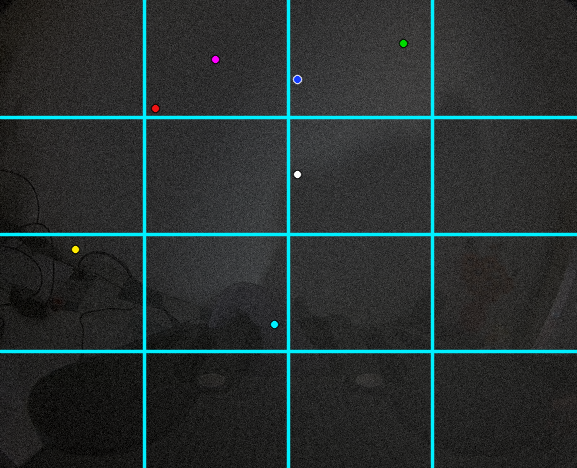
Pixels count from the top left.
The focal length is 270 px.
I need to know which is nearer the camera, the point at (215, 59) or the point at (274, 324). The point at (274, 324).
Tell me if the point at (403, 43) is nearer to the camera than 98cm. Yes.
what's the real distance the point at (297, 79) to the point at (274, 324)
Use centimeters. About 55.9cm.
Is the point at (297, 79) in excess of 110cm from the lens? No.
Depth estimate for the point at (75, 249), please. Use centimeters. About 45.8cm.
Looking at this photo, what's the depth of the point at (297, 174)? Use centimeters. About 56.4cm.
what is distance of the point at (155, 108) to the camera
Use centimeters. About 44.2cm.
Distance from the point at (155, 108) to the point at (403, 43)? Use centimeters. About 63.8cm.
